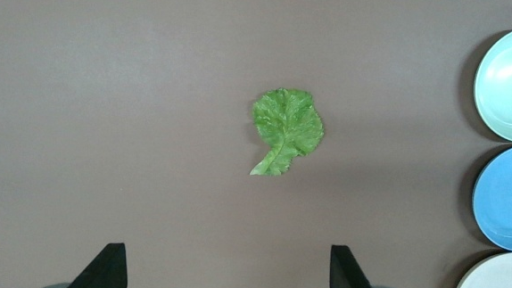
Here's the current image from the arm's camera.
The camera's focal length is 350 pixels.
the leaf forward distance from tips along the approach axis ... 43.7 cm.
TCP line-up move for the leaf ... Right: 7.1 cm; up: 5.4 cm.
